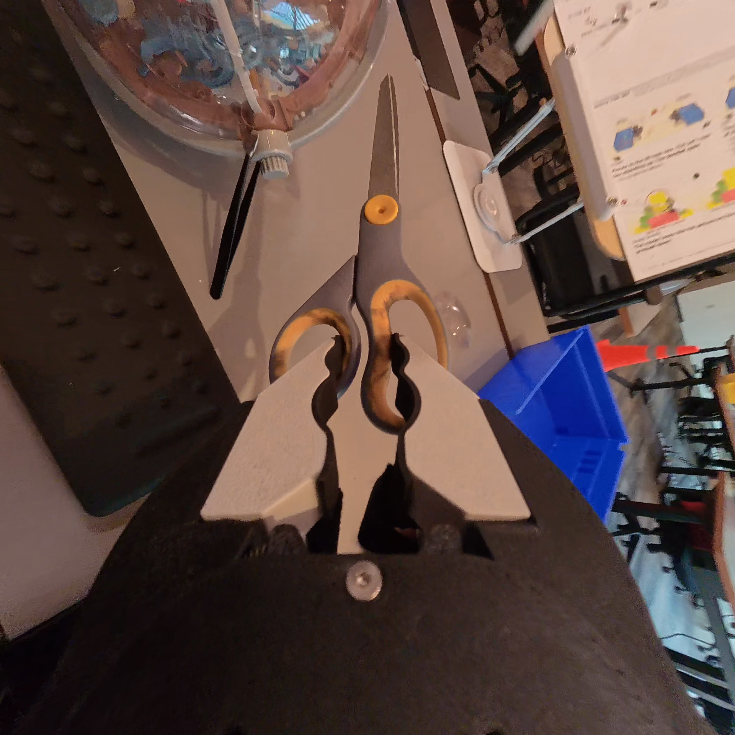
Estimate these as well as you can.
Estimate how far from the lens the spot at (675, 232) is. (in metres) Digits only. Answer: 0.40
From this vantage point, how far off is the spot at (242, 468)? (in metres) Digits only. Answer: 0.07
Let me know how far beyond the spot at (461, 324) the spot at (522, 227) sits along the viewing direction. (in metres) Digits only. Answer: 0.95
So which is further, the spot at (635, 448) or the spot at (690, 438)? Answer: spot at (690, 438)
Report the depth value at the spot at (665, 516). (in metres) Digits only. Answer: 1.75
